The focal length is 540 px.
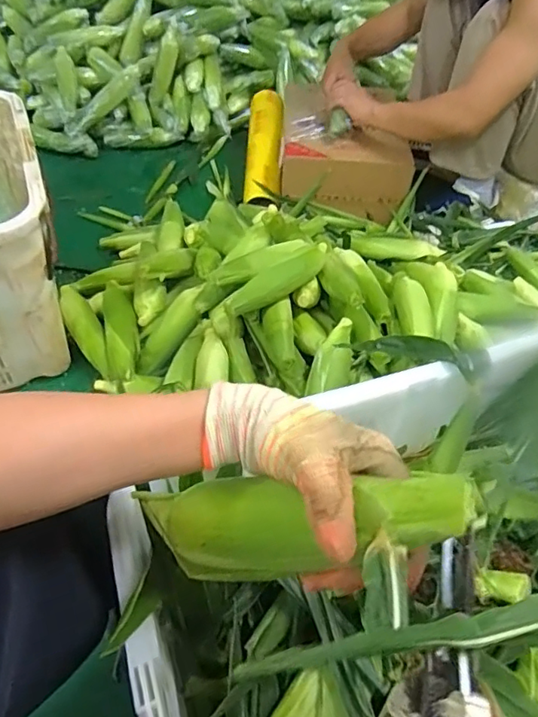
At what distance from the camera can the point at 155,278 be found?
3.299 feet

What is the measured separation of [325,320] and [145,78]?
1030mm

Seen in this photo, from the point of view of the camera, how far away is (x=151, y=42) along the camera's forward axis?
156.5 centimetres

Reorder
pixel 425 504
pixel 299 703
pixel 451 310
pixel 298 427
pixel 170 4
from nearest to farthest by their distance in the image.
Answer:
pixel 425 504, pixel 298 427, pixel 299 703, pixel 451 310, pixel 170 4

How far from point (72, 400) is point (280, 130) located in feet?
3.99

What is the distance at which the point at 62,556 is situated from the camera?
1.371 feet

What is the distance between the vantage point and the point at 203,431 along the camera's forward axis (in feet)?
1.09

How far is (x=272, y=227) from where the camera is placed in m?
1.00

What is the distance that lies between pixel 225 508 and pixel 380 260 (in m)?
1.01

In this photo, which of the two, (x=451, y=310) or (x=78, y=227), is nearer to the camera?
(x=451, y=310)

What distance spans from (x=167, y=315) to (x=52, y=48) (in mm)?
1102

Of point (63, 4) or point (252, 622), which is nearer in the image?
point (252, 622)

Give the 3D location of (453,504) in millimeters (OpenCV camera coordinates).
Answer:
(87, 69, 255)

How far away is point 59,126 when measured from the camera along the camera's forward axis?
150.9 centimetres

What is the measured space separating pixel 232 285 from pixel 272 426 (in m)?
0.65

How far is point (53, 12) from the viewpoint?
5.120 feet

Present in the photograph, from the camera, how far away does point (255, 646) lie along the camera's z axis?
1.607 ft

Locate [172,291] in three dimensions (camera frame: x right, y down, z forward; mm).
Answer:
(-198, -139, 1108)

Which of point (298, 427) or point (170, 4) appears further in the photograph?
point (170, 4)

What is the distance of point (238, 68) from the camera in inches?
64.85

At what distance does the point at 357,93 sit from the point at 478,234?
445mm

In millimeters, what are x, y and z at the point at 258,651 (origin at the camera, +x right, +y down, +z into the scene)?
(-8, 259, 487)

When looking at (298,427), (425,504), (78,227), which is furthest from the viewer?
(78,227)
